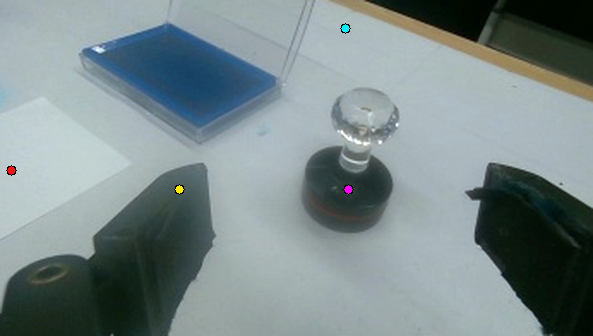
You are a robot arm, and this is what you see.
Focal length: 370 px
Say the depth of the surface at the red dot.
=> about 22.5 cm
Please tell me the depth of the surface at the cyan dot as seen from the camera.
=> about 42.9 cm
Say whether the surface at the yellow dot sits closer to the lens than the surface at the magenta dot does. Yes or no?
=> yes
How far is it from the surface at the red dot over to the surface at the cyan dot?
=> about 34.3 cm
